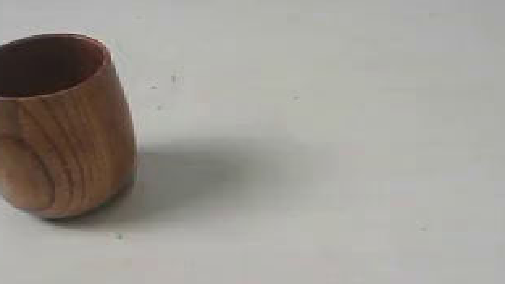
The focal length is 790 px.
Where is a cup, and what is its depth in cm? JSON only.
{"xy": [49, 112], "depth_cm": 35.8}
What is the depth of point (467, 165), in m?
0.43
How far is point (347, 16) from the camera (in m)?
0.59
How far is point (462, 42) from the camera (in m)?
0.55
